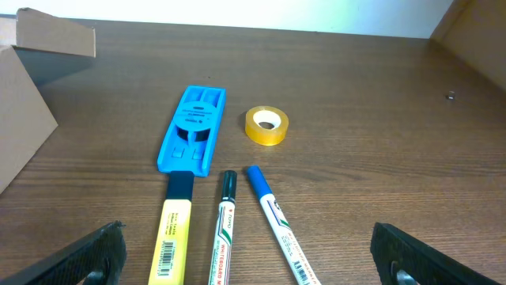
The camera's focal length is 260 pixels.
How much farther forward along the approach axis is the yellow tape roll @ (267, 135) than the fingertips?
~8.4 in.

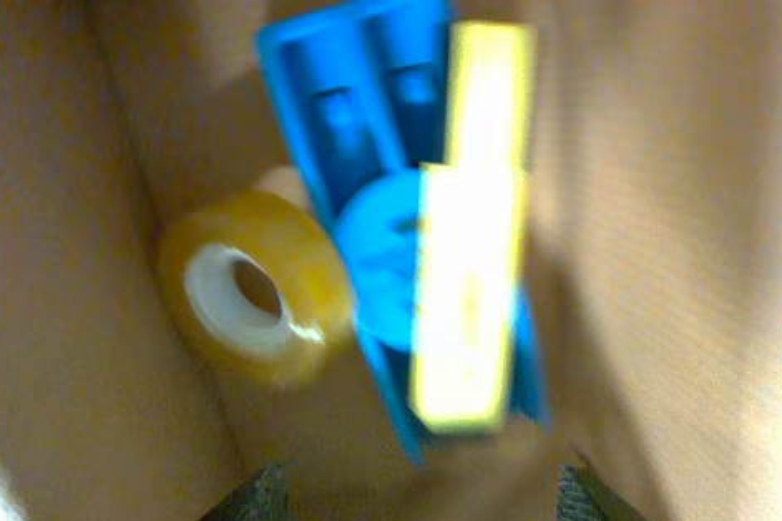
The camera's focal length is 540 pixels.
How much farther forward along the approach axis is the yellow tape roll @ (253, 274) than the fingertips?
~3.2 in.

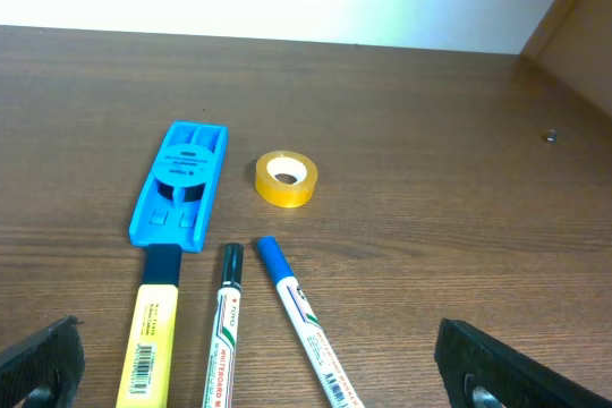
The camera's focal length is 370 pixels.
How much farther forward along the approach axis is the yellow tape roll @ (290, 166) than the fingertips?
~9.7 in.

